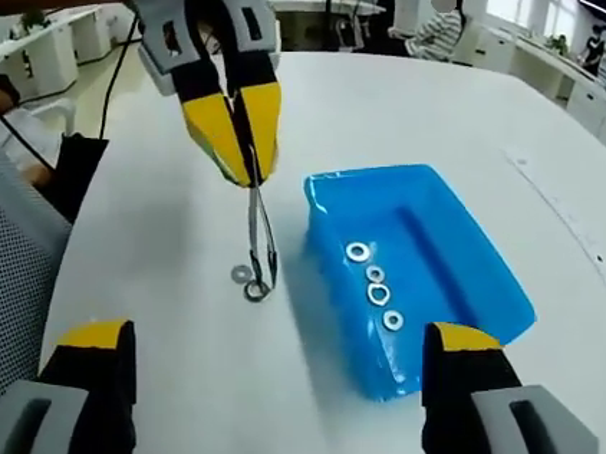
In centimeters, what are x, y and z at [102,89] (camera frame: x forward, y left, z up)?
(216.0, 186.2, 123.0)

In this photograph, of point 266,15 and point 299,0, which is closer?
point 266,15

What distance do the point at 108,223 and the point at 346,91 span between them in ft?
1.406

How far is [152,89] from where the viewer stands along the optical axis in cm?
45.4

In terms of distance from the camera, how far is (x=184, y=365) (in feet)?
0.573

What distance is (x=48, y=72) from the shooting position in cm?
197.1

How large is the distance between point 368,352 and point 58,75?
3.495 m

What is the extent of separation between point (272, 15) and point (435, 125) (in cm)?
37.0

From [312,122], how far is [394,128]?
0.120 metres

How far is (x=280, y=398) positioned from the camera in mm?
168

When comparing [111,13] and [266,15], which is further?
[111,13]

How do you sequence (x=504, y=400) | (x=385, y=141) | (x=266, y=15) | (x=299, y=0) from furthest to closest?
1. (x=299, y=0)
2. (x=385, y=141)
3. (x=266, y=15)
4. (x=504, y=400)

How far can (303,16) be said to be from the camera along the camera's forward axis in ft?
7.385

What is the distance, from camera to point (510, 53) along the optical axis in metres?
2.045

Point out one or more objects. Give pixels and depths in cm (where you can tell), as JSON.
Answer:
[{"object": "container", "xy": [460, 270], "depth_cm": 22.5}, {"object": "tweezers", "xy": [259, 227]}]

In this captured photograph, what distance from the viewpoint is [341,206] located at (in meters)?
0.258

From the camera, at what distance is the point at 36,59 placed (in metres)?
1.820

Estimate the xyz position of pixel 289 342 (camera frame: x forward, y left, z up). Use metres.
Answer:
(0.196, 0.008, -0.079)
